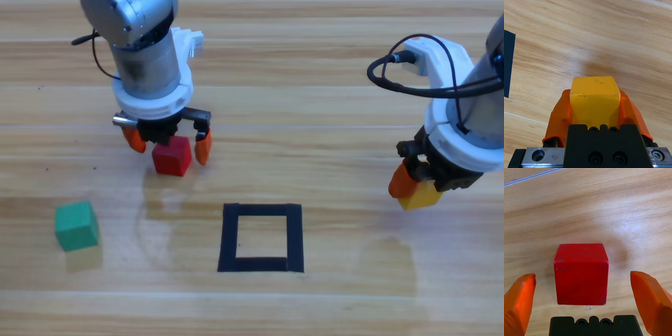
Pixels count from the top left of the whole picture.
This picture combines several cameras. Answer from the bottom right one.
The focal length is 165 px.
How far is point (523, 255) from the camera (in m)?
0.16
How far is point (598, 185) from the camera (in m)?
0.13
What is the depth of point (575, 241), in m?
0.15
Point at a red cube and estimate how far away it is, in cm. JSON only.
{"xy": [581, 273], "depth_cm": 12.1}
